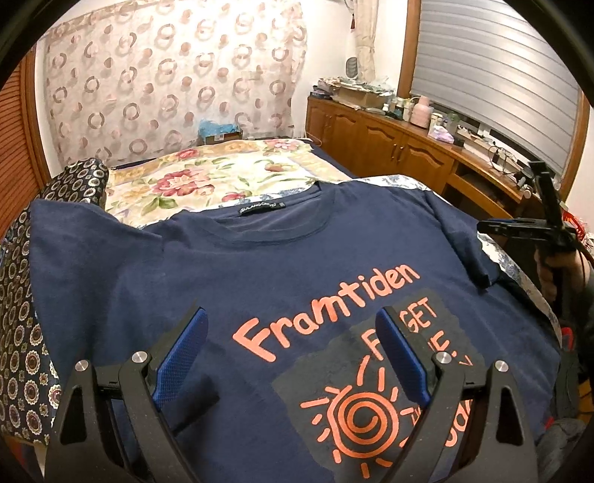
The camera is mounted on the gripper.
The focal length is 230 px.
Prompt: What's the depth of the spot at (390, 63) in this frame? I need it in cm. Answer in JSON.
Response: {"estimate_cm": 138.4}

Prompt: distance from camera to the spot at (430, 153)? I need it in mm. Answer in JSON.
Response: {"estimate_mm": 1082}

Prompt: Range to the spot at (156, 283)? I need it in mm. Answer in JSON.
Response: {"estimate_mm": 174}

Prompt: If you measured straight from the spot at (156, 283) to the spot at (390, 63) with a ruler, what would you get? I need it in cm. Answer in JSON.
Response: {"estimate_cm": 214.3}

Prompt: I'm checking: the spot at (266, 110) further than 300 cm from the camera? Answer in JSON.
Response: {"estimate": false}

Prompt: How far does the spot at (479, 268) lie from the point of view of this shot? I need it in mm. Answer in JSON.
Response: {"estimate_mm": 221}

